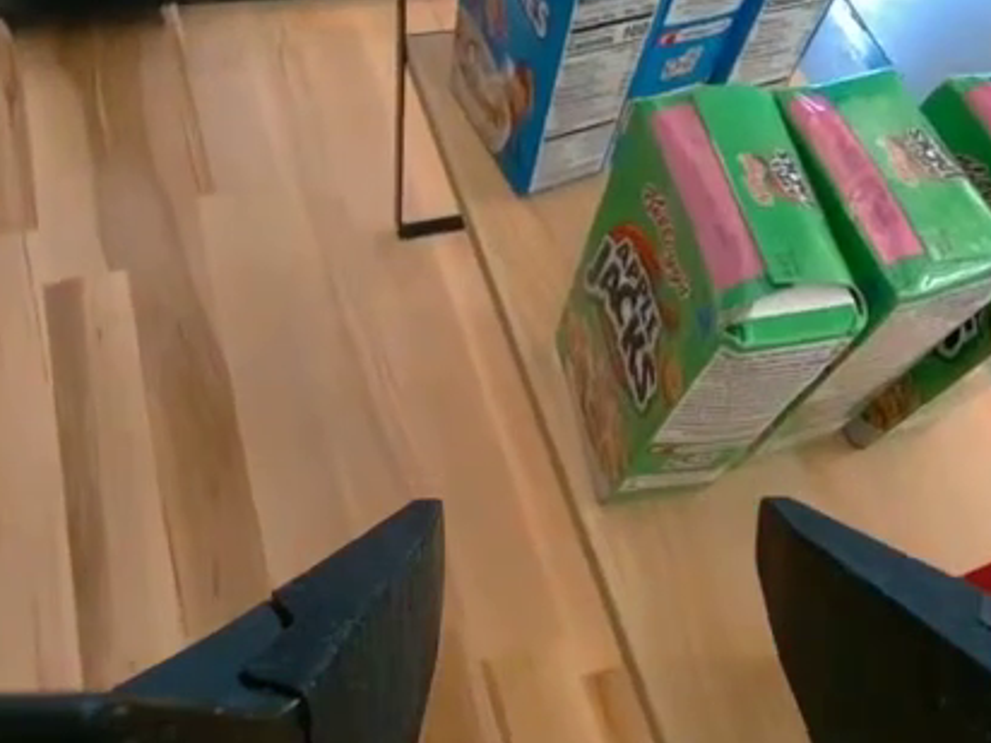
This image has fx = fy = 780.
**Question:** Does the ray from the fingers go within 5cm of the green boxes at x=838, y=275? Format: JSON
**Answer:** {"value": false}

